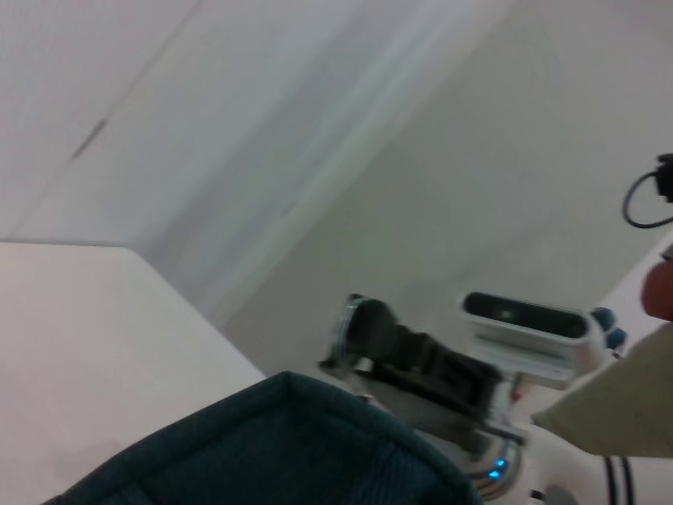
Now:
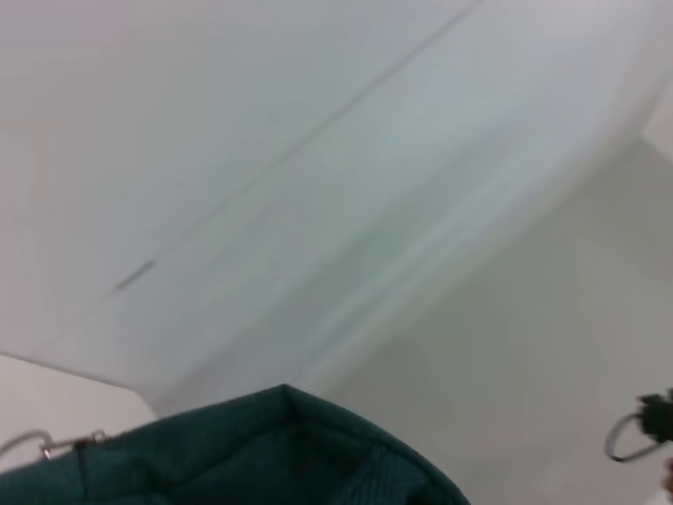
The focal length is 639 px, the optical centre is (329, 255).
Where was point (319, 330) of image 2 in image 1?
[303, 155]
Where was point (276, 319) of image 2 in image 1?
[254, 153]
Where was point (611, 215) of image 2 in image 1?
out of view
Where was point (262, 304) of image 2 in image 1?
[235, 141]
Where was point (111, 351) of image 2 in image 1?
[93, 216]
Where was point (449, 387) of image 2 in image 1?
[445, 185]
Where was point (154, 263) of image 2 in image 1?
[105, 123]
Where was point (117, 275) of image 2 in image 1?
[69, 142]
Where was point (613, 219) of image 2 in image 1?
out of view
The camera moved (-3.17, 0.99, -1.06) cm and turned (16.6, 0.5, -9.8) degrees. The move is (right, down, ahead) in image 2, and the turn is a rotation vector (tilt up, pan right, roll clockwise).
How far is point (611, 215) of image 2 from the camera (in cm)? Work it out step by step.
Same point in image 1: out of view, so can't triangulate
Depth ≈ 156.8 cm
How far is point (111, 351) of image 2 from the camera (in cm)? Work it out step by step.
Same point in image 1: (93, 216)
Lens distortion: small
With the camera's turn undone = (93, 216) rotated by (-16.6, -0.5, 9.8) degrees = (77, 361)
Disparity in x = 77 − 111 = -34 px
Pixels from centre = 77 − 329 = -252 px
Depth = (focal length × move right − pixels from centre × move ahead) / disparity = (639 × (-3.17) − (-252) × (-1.06)) / (-34) = (-2025.63 − 267.12) / (-34) = -2292.75 / (-34) = 67.4 cm
